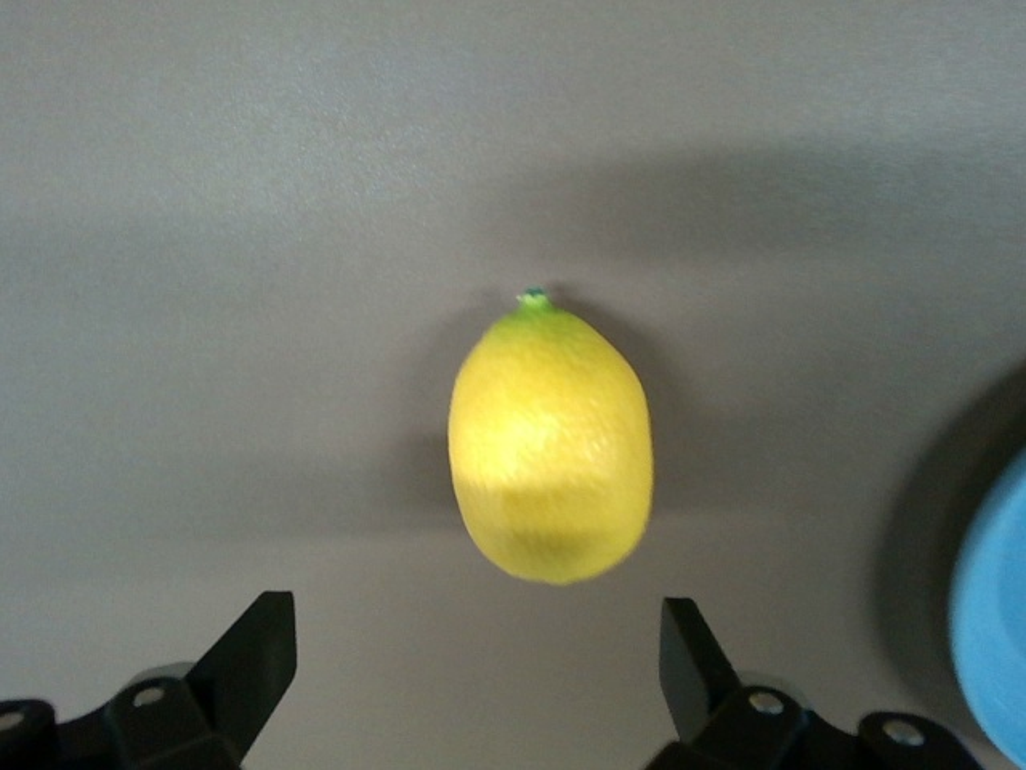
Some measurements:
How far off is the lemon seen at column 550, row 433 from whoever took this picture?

Somewhere near 17.0 centimeters.

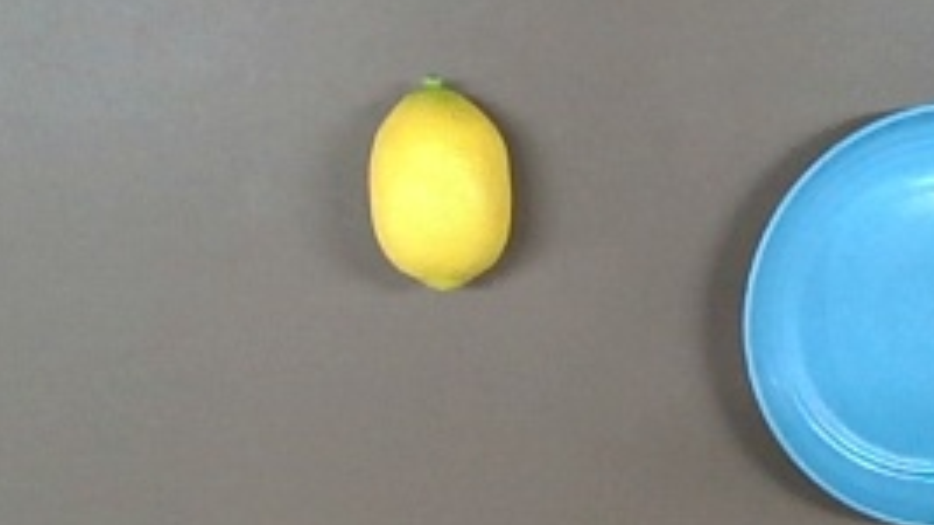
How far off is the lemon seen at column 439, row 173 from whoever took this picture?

Somewhere near 57.8 centimeters.

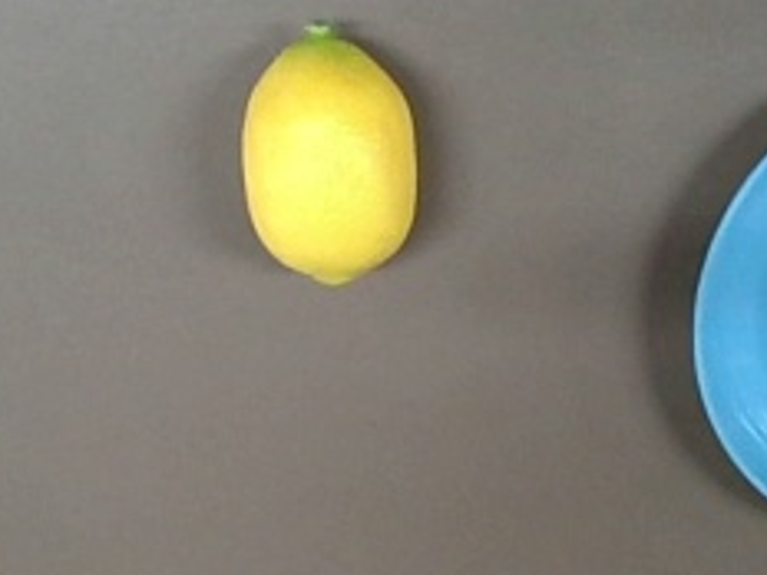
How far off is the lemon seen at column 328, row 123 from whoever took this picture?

Somewhere near 44.3 centimeters.

